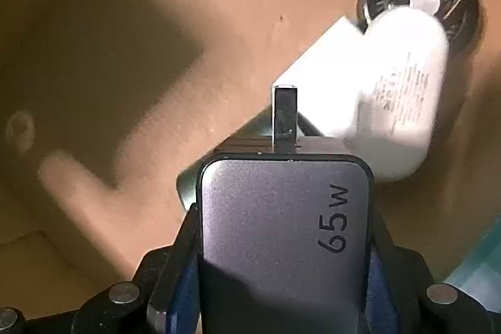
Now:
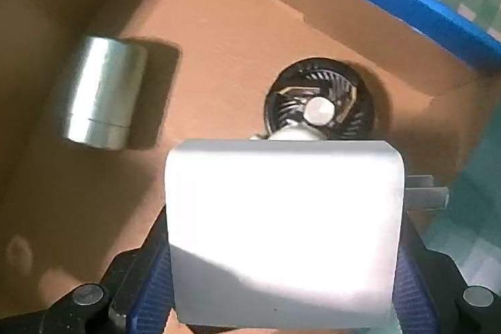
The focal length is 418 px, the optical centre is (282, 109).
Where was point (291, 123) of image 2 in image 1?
[392, 9]
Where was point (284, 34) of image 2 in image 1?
out of view
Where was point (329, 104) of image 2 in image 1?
out of view
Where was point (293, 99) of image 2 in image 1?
out of view
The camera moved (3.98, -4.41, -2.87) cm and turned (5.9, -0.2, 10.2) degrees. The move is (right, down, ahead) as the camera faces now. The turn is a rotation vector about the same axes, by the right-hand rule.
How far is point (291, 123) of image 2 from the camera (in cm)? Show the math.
Same point in image 1: (392, 9)
Lens distortion: too large to triangulate
Depth: about 21.4 cm
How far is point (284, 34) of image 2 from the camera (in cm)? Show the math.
Same point in image 1: out of view, so can't triangulate
Depth: about 25.0 cm
